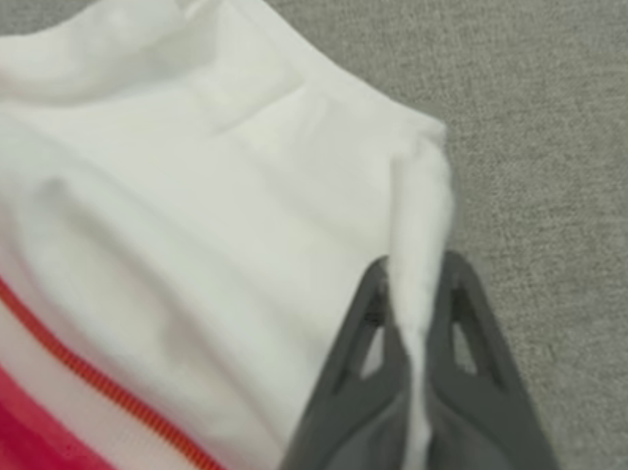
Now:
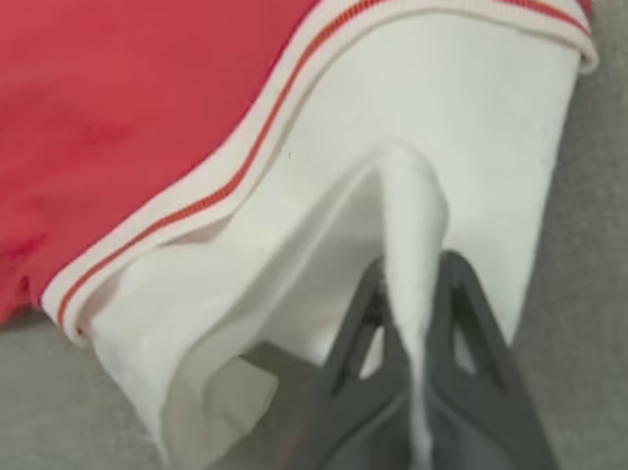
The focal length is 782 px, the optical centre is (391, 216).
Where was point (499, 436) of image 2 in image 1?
on the gripper
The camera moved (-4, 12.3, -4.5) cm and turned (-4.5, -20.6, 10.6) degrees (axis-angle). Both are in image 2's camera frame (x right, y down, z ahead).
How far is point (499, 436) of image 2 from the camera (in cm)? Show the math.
Same point in image 1: it moves with the camera, so can't triangulate
Depth ≈ 7.3 cm
